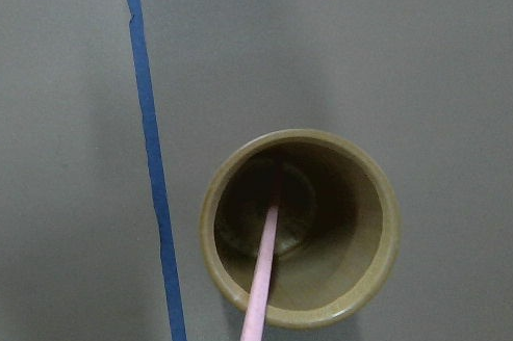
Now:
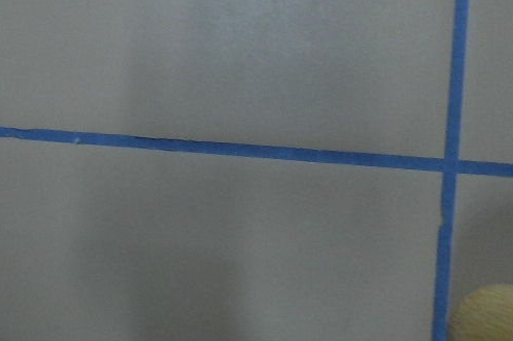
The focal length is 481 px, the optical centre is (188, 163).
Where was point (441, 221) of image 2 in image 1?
[130, 14]
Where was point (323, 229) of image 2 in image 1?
[14, 52]
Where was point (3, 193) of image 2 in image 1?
out of view
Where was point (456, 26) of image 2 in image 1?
out of view
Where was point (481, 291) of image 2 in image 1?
[181, 75]
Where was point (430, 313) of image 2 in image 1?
[138, 111]
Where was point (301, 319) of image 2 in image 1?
[12, 152]
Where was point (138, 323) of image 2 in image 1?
out of view
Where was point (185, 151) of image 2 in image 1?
out of view
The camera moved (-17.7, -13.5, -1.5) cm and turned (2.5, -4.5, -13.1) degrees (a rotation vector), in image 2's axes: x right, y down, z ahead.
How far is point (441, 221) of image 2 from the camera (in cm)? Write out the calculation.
Match in image 1: (130, 14)
Lens distortion: small
With the camera's turn undone = (130, 14) rotated by (-2.5, 4.5, 13.1) degrees = (200, 32)
Disparity in x = 200 - 441 = -241 px
Pixels from centre = 200 - 188 = 12 px
Depth = (focal length · move right - pixels from centre · move ahead) / disparity = (481 · (-17.7) - 12 · (-1.5)) / (-241) = (-8513.7 - (-18)) / (-241) = -8495.7 / (-241) = 35.3 cm
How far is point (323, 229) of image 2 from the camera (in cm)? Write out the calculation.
Match in image 1: (14, 52)
Lens distortion: small
With the camera's turn undone = (14, 52) rotated by (-2.5, 4.5, 13.1) degrees = (83, 45)
Disparity in x = 83 - 323 = -240 px
Pixels from centre = 83 - 188 = -105 px
Depth = (focal length · move right - pixels from centre · move ahead) / disparity = (481 · (-17.7) - (-105) · (-1.5)) / (-240) = (-8513.7 - 157.5) / (-240) = -8671.2 / (-240) = 36.1 cm
